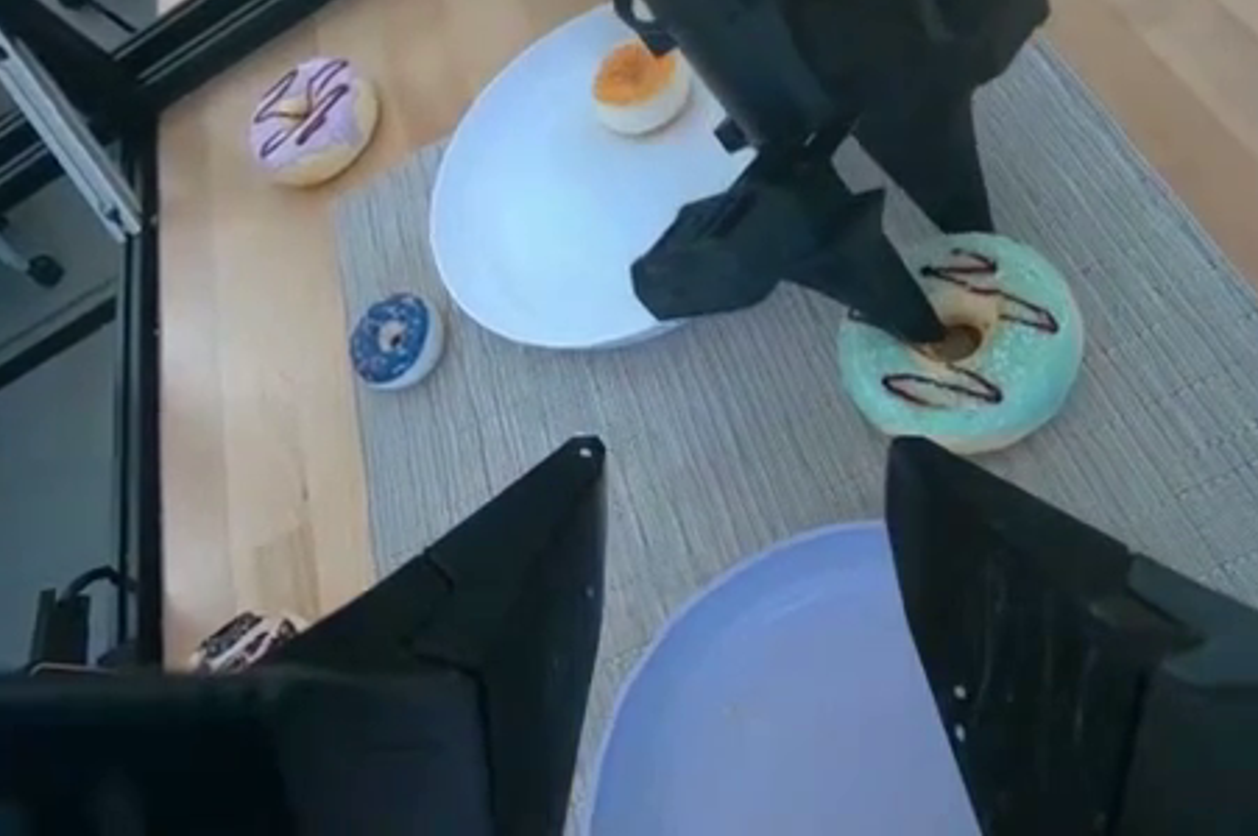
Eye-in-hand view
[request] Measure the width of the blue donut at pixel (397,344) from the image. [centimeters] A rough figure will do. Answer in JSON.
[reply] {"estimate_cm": 5}
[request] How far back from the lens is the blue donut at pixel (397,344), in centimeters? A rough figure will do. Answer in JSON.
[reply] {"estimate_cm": 44}
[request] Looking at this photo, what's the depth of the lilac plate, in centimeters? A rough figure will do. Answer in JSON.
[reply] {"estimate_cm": 31}
